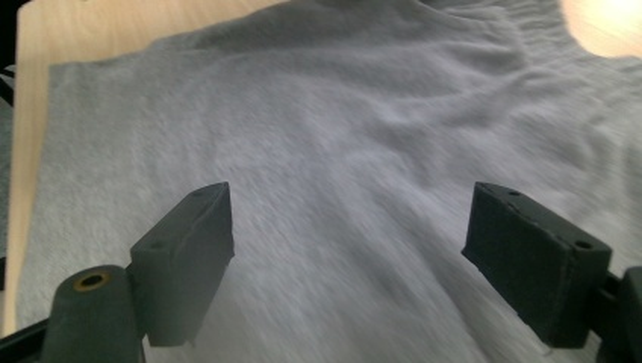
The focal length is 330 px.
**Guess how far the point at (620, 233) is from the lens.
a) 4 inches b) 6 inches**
b) 6 inches

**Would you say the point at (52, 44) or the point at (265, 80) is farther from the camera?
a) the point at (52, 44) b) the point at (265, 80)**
a) the point at (52, 44)

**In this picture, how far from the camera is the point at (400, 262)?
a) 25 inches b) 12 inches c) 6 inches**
c) 6 inches

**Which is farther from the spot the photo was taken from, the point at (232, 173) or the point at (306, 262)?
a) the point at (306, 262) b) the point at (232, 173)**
b) the point at (232, 173)

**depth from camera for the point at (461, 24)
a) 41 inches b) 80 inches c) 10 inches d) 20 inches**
c) 10 inches

